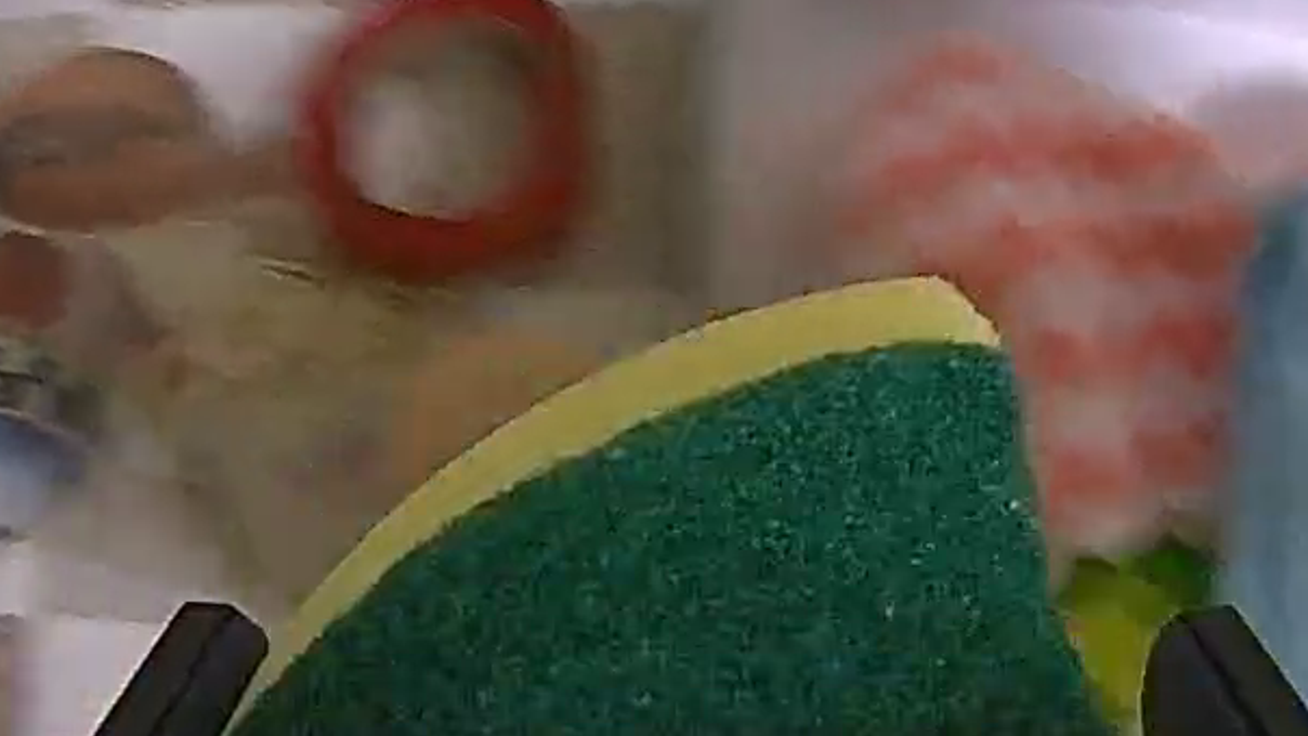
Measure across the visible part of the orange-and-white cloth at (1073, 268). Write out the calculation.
Physical span ~ 8.3 cm
Opposite edges: (934, 47), (1213, 490)
Span in the image = sqrt((1213 - 934)**2 + (490 - 47)**2) = 524 px
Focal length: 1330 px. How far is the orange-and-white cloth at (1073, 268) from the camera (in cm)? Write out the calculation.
Distance from the camera = focal length * physical span / span in the image = 1330 * 8.3 / 524 = 21.1 cm
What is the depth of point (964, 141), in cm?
20.4
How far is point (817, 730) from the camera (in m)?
0.088
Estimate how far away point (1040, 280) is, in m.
0.198
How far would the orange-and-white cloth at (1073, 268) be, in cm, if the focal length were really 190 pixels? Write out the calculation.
Distance from the camera = focal length * physical span / span in the image = 190 * 8.3 / 524 = 3.0 cm
